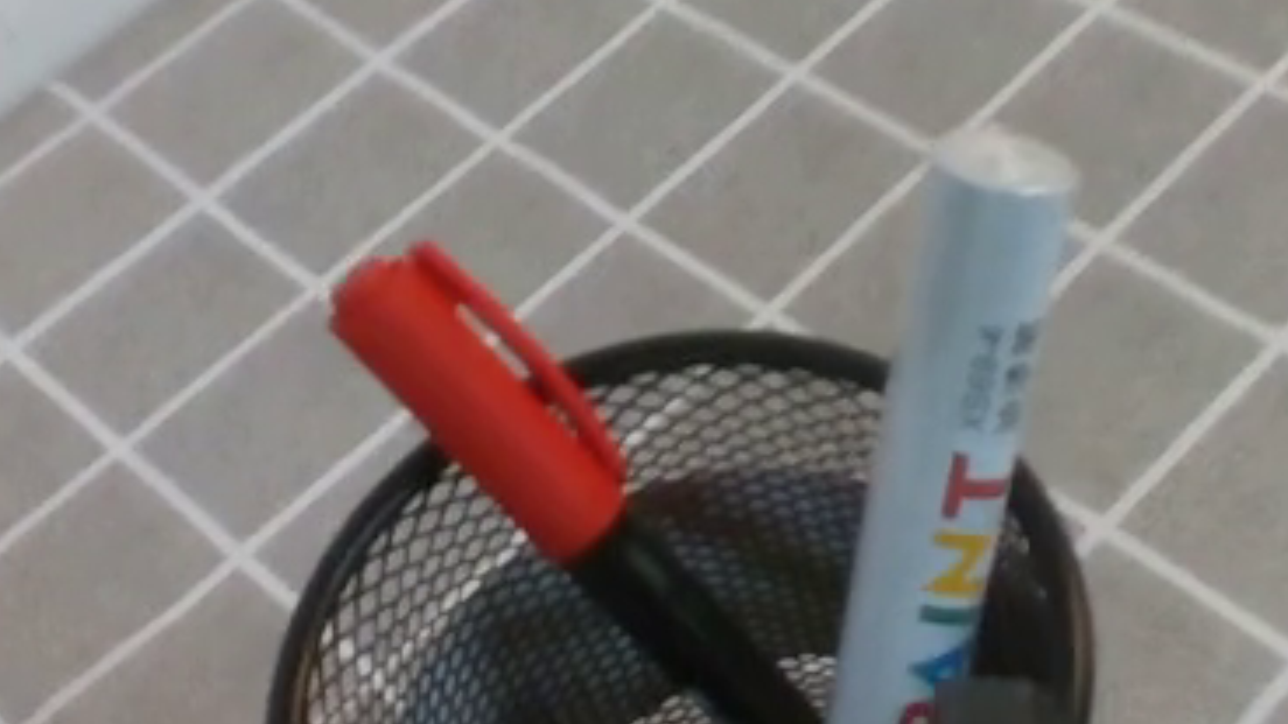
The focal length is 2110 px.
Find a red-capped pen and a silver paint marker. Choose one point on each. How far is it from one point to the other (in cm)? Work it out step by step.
Red-capped pen: pixel (474, 400), depth ≈ 24.1 cm
Silver paint marker: pixel (936, 543), depth ≈ 22.4 cm
Gap in the image plane ≈ 5.4 cm
Depth gap = 24.1 − 22.4 = 1.7 cm
Distance = √(gap in the image plane² + depth gap²) = √(5.4² + 1.7²) = 5.7 cm
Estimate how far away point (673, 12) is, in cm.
45.1
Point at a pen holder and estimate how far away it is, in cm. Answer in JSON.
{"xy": [379, 722], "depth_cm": 25.3}
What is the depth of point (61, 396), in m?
0.42
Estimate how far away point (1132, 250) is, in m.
0.39
